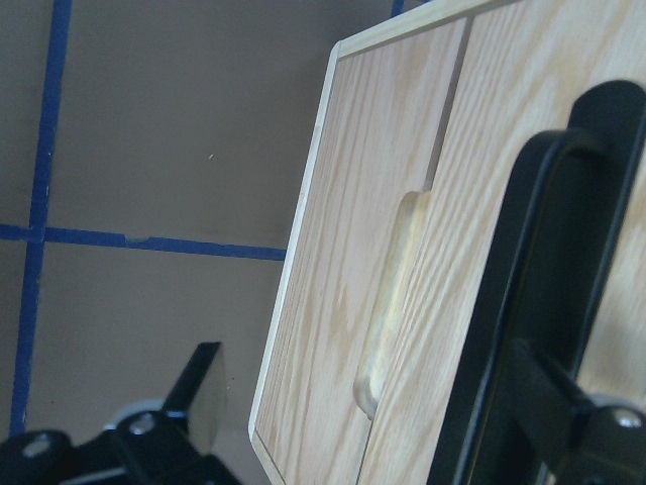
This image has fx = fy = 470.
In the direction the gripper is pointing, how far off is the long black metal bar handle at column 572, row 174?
0.006 meters
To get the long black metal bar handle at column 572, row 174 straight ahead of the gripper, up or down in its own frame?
Up
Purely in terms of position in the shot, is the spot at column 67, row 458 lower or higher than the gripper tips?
Lower
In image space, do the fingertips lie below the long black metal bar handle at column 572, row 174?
Yes
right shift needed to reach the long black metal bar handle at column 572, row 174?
Yes
